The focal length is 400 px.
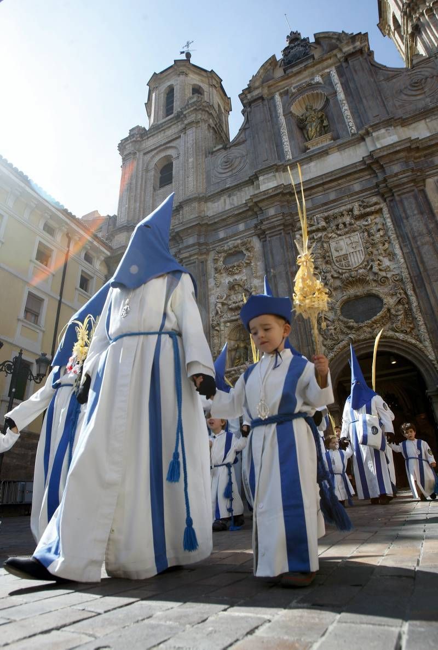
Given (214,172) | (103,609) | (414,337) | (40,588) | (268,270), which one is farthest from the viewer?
(214,172)

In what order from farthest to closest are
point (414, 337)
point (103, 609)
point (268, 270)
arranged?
point (268, 270), point (414, 337), point (103, 609)

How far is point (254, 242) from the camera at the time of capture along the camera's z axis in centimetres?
1554

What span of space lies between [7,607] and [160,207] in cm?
300

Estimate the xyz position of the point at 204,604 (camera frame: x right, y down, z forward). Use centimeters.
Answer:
(-6, 114, 164)

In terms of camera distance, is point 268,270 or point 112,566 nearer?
point 112,566

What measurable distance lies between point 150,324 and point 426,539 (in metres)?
2.72

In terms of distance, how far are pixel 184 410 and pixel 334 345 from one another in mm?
10541

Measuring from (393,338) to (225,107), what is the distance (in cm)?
2056

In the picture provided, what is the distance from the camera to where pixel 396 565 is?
224 centimetres

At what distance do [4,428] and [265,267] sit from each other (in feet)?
32.6

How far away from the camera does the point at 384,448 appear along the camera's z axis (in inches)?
325

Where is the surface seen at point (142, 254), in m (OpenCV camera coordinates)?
(-0.61, -0.57, 3.20)

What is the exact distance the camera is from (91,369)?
3.05 meters

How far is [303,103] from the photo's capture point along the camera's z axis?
17719mm

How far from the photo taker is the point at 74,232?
63.3 ft

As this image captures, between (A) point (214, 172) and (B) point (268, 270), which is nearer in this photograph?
(B) point (268, 270)

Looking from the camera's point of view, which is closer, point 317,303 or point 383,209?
point 317,303

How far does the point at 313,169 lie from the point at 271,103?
200 inches

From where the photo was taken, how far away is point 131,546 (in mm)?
2316

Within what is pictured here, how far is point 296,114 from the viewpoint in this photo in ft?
57.4

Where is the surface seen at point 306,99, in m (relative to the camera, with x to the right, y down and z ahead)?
(3.83, -9.88, 17.61)

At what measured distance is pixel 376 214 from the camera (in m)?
13.6
